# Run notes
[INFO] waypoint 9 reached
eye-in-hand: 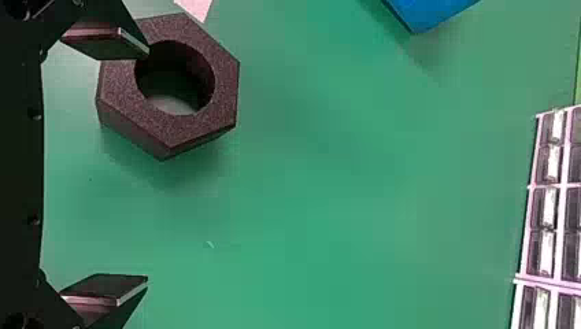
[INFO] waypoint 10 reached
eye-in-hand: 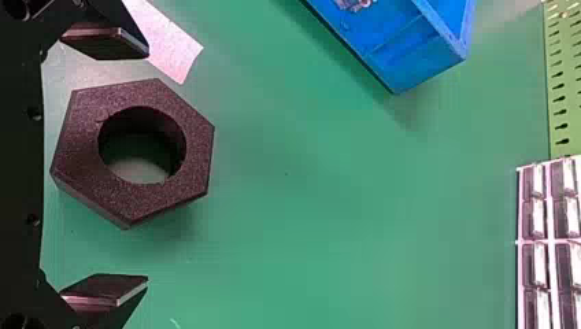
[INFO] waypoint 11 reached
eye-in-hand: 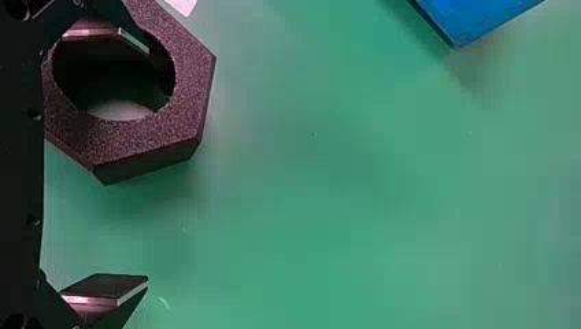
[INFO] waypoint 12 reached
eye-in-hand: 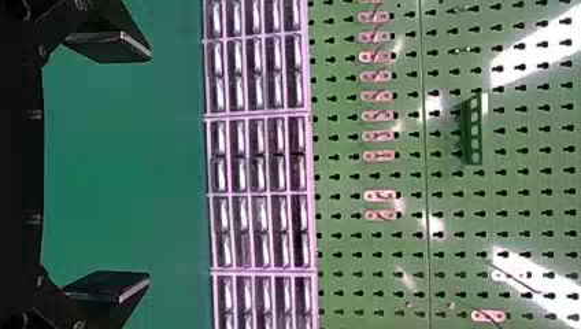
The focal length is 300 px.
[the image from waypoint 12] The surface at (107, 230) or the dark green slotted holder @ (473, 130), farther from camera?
dark green slotted holder @ (473, 130)
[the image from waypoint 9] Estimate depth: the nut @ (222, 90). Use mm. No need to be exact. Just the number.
207
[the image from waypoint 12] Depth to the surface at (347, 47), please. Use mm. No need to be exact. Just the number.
701
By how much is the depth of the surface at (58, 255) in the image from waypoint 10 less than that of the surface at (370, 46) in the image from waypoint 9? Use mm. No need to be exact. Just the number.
181
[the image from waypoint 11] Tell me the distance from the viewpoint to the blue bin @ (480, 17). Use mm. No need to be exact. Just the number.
295
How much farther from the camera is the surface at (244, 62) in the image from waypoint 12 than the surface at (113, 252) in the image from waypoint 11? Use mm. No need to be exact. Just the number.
462
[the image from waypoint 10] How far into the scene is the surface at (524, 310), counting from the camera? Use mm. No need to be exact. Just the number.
454
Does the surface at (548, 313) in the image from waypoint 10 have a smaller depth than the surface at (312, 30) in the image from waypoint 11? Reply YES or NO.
NO
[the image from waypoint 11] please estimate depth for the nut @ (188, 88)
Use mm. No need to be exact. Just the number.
150
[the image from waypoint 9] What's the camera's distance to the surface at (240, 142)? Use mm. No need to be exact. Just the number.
265
